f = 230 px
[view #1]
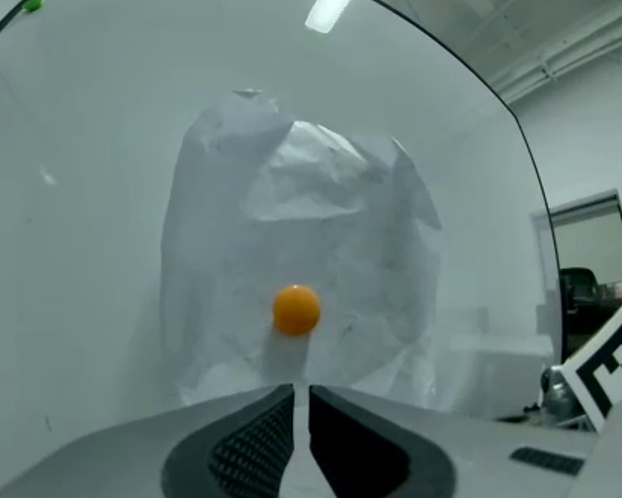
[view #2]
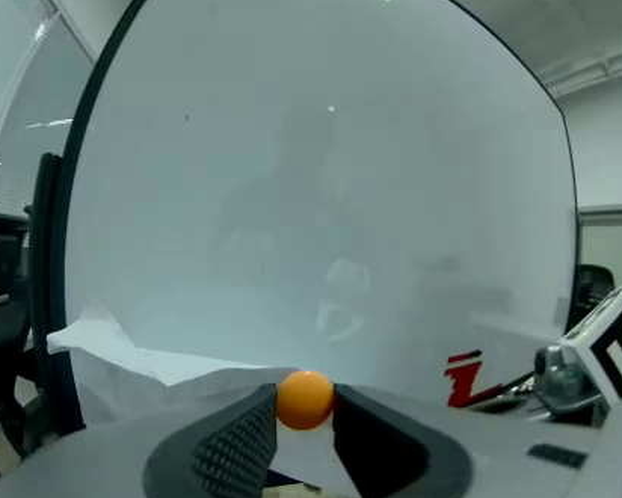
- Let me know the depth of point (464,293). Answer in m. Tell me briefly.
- Somewhere near 0.298 m.
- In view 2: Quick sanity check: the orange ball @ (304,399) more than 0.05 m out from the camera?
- yes
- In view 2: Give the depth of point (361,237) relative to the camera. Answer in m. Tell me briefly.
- Roughly 0.244 m.
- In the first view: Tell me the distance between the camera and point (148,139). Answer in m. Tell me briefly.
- Depth: 0.121 m.
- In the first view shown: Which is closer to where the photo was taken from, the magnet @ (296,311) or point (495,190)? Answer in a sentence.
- That would be the magnet @ (296,311).
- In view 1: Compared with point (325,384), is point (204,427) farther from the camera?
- no
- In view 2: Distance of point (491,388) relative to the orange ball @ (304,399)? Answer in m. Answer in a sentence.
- I get 0.489 m.
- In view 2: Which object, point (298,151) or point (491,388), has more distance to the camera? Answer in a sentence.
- Point (491,388) is the farther one.
